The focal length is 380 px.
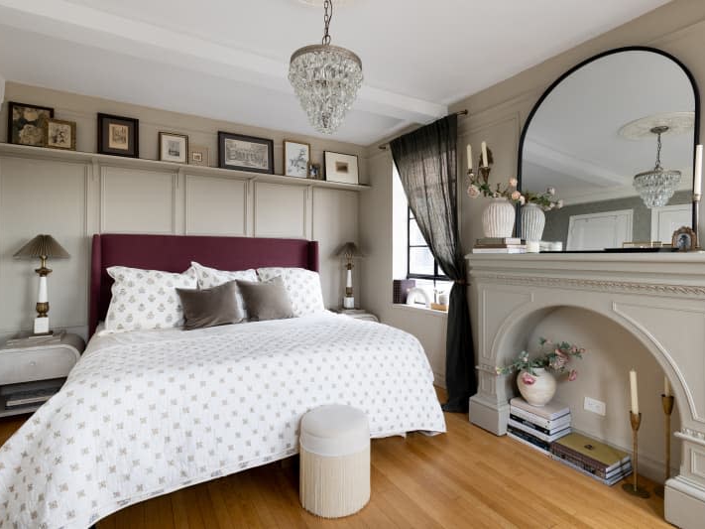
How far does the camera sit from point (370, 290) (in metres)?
4.50

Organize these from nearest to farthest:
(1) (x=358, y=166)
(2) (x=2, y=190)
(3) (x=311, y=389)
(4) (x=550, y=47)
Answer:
(3) (x=311, y=389)
(4) (x=550, y=47)
(2) (x=2, y=190)
(1) (x=358, y=166)

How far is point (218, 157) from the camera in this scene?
3.79 metres

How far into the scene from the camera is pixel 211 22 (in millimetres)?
2292

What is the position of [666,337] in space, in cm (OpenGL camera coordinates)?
(153, -36, -182)

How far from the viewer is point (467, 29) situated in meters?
2.33

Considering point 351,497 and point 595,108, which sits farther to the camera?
point 595,108

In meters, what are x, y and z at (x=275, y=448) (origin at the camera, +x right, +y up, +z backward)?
(-0.40, -0.95, -1.94)

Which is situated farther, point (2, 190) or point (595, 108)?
point (2, 190)

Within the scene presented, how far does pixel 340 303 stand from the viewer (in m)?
4.54

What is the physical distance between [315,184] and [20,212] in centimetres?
262

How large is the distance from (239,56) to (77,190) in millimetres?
1904

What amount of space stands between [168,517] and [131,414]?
582mm

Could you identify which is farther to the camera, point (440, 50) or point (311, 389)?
point (440, 50)

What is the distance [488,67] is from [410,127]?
4.01 ft

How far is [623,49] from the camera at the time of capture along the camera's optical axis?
7.26 feet

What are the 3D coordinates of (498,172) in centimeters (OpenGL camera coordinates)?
(117, 74, -302)

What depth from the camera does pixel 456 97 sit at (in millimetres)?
3268

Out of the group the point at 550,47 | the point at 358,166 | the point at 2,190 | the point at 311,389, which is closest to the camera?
the point at 311,389

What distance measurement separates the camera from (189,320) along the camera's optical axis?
279 centimetres

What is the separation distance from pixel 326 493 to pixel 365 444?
282mm

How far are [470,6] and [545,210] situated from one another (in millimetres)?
1398

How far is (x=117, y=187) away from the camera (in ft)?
11.2
